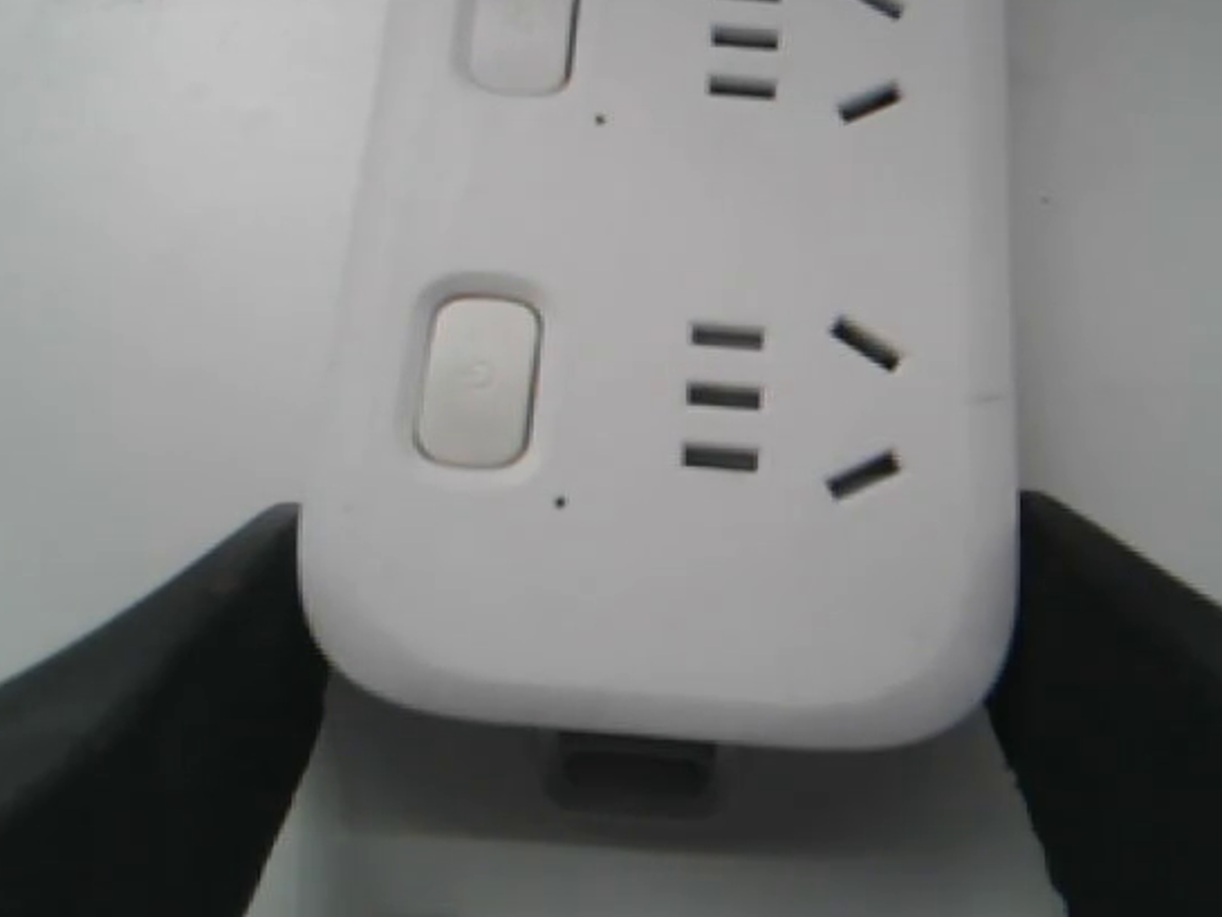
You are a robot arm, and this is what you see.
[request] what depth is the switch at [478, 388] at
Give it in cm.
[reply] 10.0 centimeters
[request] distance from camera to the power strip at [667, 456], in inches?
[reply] 3.8 inches
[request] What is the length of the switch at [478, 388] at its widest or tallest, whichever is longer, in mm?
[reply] 16 millimeters
